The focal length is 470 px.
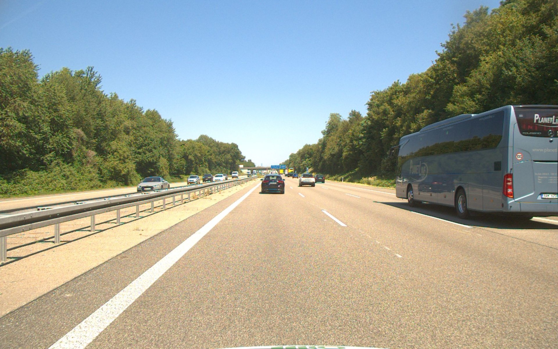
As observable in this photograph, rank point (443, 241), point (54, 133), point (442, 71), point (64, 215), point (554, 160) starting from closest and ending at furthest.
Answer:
point (64, 215), point (443, 241), point (554, 160), point (442, 71), point (54, 133)

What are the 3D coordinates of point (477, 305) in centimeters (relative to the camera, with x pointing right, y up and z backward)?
(218, -143, -528)

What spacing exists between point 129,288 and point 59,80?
244 feet

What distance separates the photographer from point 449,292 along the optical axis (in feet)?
19.4

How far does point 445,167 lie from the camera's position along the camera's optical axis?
725 inches

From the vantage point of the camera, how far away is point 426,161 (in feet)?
67.4

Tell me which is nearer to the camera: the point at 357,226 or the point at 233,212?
the point at 357,226

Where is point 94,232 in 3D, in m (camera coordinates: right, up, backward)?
(-4.65, -1.42, -11.53)

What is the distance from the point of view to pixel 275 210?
18.7m

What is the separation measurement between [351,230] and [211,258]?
206 inches

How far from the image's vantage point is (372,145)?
7864 centimetres

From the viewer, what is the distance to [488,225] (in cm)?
1370

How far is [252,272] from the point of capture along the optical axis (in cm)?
708

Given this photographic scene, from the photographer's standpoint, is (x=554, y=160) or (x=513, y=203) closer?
(x=554, y=160)

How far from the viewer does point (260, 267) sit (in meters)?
7.50

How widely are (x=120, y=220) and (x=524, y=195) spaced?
11.4m

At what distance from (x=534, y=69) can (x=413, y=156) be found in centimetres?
1187

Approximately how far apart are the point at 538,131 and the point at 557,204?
6.18 feet

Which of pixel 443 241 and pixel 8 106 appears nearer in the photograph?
pixel 443 241

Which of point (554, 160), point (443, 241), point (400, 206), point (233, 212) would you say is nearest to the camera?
point (443, 241)

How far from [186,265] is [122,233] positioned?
13.7 feet

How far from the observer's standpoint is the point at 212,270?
721cm

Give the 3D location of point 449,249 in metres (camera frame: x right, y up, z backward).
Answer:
(3.31, -1.48, -9.37)
